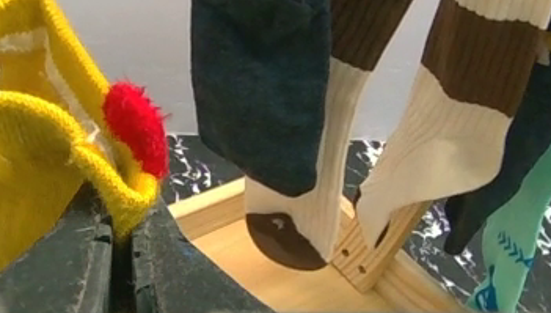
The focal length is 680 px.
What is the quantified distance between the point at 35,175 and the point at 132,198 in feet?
0.087

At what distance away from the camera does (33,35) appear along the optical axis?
13.7 centimetres

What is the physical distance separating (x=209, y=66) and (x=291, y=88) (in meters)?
0.044

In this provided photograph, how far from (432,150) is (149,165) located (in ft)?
1.238

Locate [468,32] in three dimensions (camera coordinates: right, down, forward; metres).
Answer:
(0.109, -0.073, 0.420)

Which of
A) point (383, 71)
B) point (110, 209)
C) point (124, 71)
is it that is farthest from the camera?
point (383, 71)

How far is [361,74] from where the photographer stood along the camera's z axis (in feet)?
1.258

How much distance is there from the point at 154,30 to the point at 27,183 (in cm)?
58.0

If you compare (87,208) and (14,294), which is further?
(87,208)

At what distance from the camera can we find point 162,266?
9.4 centimetres

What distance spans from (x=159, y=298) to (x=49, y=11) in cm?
7.7

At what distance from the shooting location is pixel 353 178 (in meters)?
0.822

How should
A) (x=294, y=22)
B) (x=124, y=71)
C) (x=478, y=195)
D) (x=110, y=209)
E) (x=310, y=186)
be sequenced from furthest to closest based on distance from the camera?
(x=124, y=71)
(x=478, y=195)
(x=310, y=186)
(x=294, y=22)
(x=110, y=209)

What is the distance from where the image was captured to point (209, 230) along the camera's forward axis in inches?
26.18

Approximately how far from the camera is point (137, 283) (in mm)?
88

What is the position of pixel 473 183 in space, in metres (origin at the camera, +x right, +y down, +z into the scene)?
(0.127, 0.017, 0.486)

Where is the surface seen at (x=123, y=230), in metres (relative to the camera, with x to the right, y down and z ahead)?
(-0.026, 0.013, 0.113)

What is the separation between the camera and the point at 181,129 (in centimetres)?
78.5

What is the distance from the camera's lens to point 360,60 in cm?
37.7

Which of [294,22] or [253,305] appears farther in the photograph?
[294,22]

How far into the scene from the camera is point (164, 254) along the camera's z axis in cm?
9.9

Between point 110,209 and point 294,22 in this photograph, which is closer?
point 110,209

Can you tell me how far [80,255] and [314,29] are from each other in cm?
26.3
